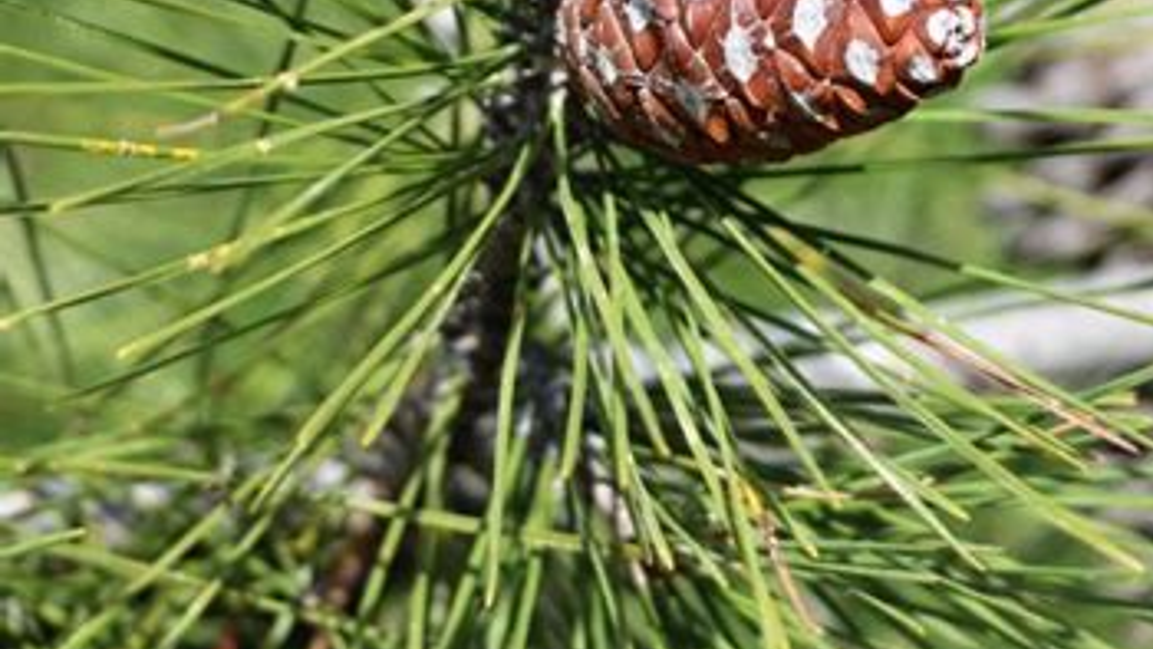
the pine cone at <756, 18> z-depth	57.7 cm
